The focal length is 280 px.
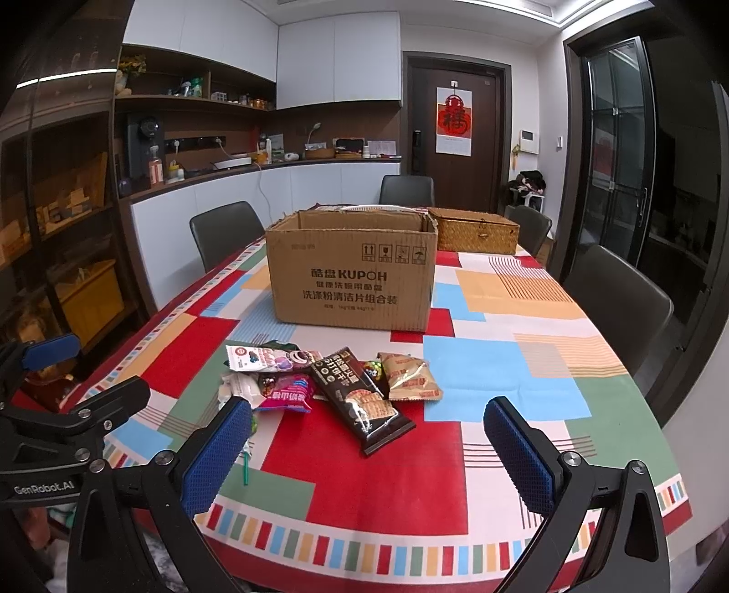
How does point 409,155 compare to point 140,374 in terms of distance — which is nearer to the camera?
point 140,374

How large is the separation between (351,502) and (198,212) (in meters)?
1.385

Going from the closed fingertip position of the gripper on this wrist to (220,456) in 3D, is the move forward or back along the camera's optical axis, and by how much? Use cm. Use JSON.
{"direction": "back", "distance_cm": 5.2}

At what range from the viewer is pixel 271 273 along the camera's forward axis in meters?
0.385

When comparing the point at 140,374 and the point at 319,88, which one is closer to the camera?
the point at 140,374

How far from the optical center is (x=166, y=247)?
37.43 inches

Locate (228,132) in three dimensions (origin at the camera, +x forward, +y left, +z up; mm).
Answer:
(1677, 1106, 1433)

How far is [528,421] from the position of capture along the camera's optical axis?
10.43 inches

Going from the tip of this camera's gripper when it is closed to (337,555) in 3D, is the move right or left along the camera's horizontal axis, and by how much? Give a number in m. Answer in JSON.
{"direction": "left", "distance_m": 0.025}

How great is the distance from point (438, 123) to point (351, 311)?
8.221 ft

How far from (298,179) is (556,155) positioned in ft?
6.935

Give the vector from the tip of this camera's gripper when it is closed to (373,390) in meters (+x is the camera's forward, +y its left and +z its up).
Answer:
(0.158, -0.004, -0.043)

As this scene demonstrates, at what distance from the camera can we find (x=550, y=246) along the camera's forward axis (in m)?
1.840

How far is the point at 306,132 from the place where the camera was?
6.887 feet

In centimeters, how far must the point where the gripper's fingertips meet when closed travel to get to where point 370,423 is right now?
14.4

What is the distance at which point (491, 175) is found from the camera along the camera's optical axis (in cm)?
225.8

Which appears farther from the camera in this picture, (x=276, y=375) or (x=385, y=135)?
(x=385, y=135)

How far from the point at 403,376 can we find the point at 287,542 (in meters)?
0.199

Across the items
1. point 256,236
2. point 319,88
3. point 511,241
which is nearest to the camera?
point 511,241

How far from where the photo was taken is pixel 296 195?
2147mm

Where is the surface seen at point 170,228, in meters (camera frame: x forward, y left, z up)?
(0.951, 0.853, 0.372)

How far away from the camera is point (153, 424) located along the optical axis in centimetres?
24.6

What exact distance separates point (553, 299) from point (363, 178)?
6.203 ft

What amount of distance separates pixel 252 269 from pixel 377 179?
171.9cm

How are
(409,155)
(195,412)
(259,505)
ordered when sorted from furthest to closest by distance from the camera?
1. (409,155)
2. (195,412)
3. (259,505)

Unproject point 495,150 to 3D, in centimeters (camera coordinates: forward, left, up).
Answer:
(211.2, -118.8, 153.7)

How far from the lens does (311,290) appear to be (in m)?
0.392
